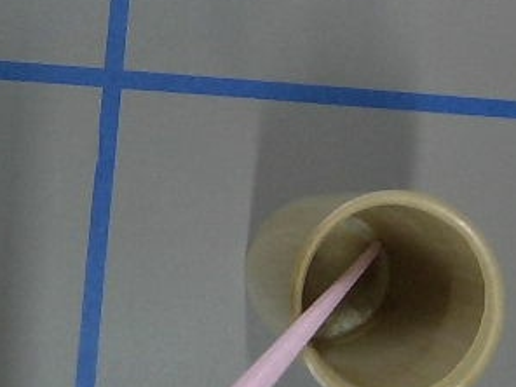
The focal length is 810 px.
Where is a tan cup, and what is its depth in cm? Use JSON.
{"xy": [408, 342], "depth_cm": 34.9}
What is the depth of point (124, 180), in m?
0.42
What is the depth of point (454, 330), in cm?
32.0
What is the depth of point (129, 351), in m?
0.41
